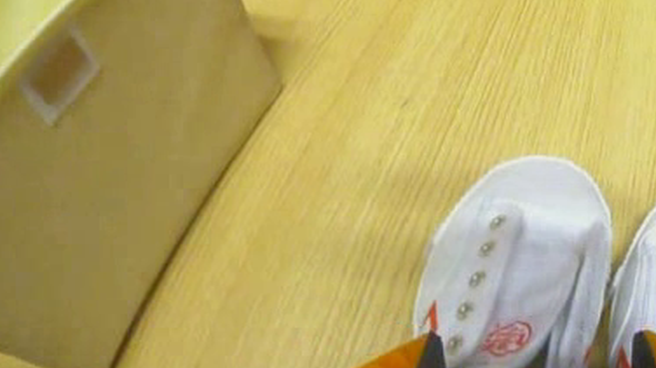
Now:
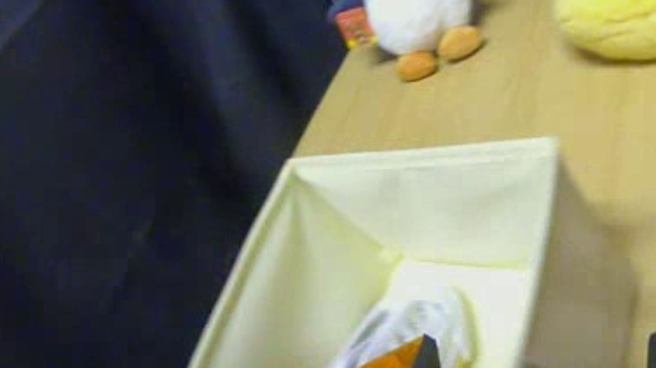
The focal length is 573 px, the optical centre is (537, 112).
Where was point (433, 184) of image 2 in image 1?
out of view
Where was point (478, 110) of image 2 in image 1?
out of view
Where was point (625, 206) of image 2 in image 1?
[302, 25]
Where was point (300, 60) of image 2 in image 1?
out of view
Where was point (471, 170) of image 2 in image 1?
out of view
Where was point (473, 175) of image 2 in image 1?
out of view
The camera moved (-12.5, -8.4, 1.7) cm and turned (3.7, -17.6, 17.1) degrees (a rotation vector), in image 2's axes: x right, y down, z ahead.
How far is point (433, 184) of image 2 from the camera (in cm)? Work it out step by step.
Match in image 1: out of view, so can't triangulate
Depth by eye ≈ 31.8 cm
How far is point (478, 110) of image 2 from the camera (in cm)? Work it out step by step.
Match in image 1: out of view, so can't triangulate
Depth by eye ≈ 57.9 cm
